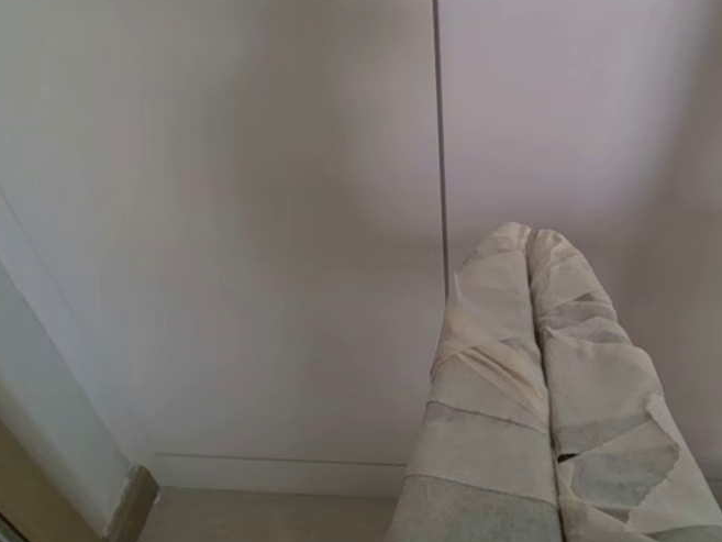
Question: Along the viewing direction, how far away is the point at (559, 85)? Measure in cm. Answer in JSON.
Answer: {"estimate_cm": 59.1}

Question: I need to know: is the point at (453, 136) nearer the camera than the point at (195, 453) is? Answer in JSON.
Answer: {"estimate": true}

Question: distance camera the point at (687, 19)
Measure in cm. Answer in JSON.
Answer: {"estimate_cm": 53.3}

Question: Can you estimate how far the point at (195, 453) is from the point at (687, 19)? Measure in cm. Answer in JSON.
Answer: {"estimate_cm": 86.4}

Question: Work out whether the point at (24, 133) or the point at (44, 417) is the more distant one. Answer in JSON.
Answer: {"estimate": "point at (44, 417)"}

